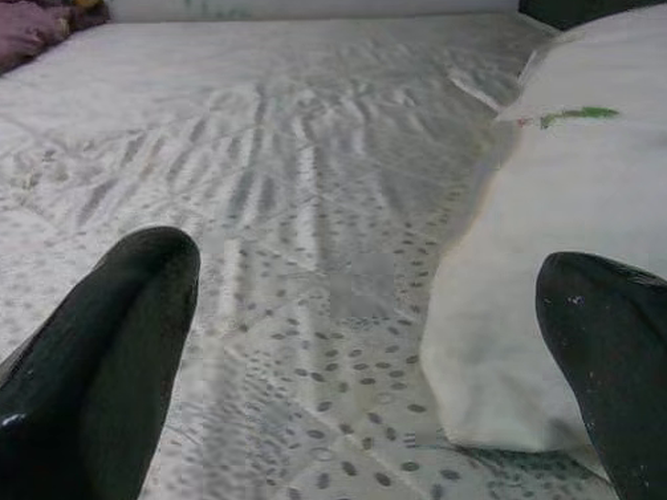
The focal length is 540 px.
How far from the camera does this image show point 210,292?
0.392 m

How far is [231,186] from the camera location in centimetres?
54.5

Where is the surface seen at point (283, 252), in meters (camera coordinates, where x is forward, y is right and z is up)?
(0.437, -0.041, -0.002)

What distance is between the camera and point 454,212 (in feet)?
1.626

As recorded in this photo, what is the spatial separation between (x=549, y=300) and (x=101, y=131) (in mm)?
688

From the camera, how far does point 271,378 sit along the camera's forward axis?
320mm

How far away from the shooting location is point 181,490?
0.260m

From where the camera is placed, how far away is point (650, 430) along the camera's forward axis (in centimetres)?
7.2

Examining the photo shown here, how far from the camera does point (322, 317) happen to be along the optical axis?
367mm

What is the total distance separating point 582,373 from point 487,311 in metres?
0.189

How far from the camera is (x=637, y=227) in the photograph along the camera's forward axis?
23.9 centimetres

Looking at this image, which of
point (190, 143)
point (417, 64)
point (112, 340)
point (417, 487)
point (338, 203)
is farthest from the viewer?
point (417, 64)

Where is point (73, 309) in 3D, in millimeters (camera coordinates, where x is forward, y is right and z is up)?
(70, -34, -8)

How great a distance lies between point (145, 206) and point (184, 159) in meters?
0.111

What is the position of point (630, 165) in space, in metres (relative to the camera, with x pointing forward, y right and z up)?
(0.259, 0.143, 0.041)

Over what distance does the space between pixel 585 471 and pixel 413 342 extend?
11.7 centimetres

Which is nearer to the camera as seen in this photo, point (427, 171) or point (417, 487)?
point (417, 487)

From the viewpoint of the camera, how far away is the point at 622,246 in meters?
0.239

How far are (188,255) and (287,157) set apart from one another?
20.60 inches

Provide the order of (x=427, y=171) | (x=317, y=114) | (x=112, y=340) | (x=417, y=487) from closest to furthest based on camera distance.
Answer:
(x=112, y=340), (x=417, y=487), (x=427, y=171), (x=317, y=114)

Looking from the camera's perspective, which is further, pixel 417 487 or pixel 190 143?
pixel 190 143

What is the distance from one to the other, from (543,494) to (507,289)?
0.316 ft

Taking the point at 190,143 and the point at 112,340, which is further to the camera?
the point at 190,143
